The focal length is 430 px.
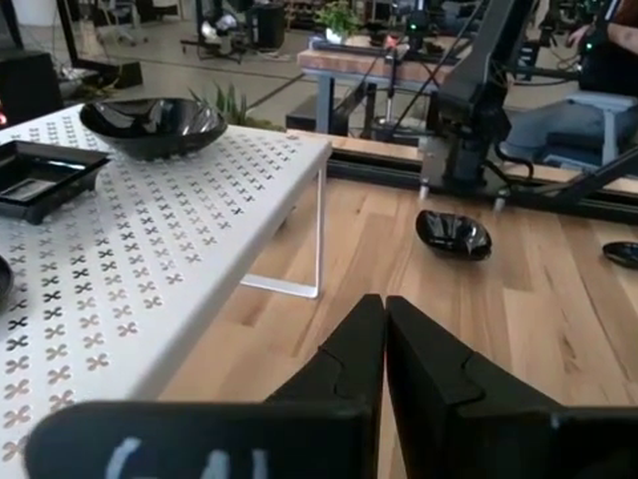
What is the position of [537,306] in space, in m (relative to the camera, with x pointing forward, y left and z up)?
(0.423, -0.224, -0.069)

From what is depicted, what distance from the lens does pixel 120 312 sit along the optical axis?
17.6cm

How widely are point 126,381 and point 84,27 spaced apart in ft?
15.81

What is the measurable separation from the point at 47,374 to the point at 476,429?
149 millimetres

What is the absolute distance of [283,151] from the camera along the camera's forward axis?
1.088ft

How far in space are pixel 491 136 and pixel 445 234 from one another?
168 mm

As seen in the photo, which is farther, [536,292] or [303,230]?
[303,230]

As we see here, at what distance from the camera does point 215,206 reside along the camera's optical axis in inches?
9.93

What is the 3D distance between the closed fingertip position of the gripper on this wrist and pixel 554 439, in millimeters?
73

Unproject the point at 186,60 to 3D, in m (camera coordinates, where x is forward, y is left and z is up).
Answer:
(4.460, 1.325, 1.806)

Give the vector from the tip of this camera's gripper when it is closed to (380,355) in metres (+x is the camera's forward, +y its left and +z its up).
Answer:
(-0.037, 0.008, 0.001)

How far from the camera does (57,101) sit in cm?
318.5

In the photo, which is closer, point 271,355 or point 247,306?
point 271,355

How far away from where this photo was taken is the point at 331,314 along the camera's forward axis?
410 millimetres

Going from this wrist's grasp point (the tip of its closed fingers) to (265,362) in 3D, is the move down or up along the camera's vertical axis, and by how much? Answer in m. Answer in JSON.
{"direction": "down", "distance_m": 0.081}

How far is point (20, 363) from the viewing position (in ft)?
0.50

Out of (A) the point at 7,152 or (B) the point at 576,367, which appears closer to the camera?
(A) the point at 7,152

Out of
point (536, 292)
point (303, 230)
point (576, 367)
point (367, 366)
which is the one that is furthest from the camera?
point (303, 230)

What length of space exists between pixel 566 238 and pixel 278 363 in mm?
411

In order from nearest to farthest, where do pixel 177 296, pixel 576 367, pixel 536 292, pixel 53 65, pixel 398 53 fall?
pixel 177 296, pixel 576 367, pixel 536 292, pixel 398 53, pixel 53 65

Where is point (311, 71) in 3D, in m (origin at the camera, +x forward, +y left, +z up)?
(1.649, 0.025, 0.640)

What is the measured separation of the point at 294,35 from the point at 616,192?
452.9 cm

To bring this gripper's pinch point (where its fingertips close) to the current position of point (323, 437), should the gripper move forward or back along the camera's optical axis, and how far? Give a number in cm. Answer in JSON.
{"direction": "back", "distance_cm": 7.4}

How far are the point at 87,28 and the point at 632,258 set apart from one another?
4.77m

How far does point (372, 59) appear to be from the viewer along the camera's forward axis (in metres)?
1.58

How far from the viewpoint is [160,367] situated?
0.510 ft

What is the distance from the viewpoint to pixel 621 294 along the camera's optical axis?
1.440 ft
